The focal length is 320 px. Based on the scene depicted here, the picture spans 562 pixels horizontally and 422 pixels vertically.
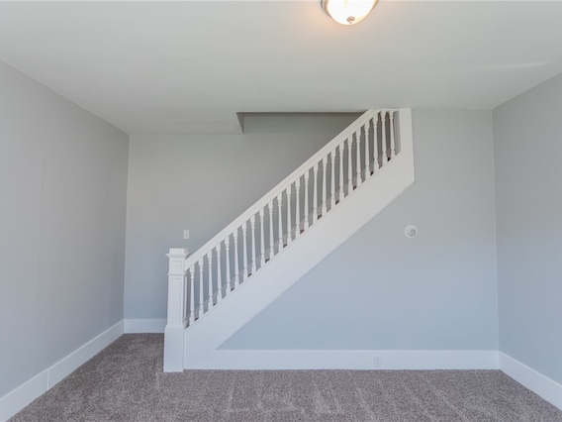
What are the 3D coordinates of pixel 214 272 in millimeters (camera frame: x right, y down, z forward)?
(-787, 727, 3781)

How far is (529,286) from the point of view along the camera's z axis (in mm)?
2677

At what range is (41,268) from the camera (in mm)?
2507

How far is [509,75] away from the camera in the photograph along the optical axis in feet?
7.88

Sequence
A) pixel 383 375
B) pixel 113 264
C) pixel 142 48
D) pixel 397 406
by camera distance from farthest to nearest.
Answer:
pixel 113 264 > pixel 383 375 > pixel 397 406 > pixel 142 48

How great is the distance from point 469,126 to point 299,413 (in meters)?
2.93

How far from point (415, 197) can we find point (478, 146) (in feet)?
2.60

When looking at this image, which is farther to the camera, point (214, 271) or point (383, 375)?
point (214, 271)

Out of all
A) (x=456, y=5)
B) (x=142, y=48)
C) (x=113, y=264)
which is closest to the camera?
(x=456, y=5)

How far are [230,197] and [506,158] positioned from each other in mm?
2889

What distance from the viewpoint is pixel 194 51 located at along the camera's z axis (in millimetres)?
2013

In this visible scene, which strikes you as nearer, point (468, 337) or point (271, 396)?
point (271, 396)

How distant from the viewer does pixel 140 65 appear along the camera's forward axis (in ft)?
7.19

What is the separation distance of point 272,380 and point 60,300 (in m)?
1.95

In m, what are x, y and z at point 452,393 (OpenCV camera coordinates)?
(1.36, 1.44, 2.57)

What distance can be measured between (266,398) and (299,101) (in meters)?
2.47

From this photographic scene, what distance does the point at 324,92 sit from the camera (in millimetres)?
2688

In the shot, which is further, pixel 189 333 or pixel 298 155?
pixel 298 155

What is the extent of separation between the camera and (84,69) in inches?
88.9

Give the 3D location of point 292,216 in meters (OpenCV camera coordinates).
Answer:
(0.14, 0.07, 3.92)

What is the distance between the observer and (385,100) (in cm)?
290

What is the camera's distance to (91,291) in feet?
10.6

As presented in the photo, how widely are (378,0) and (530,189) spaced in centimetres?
210
